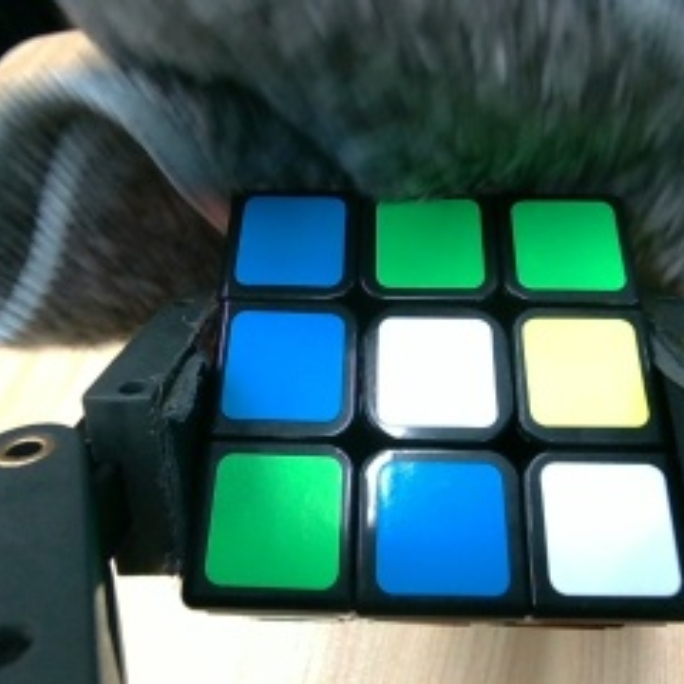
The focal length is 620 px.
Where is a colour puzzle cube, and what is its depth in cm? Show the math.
Pixel: (434, 463)
Edges: (214, 400), (661, 413)
Size in the image = √((661 − 214)² + (413 − 400)²) = 447 px
Real size ≈ 6.1 cm
Distance = focal length × real size / size in the image = 620 × 6.1 / 447 = 8.5 cm
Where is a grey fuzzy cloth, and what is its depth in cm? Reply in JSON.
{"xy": [394, 98], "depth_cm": 9.5}
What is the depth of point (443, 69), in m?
0.092
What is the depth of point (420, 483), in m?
0.079
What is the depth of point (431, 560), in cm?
7.5
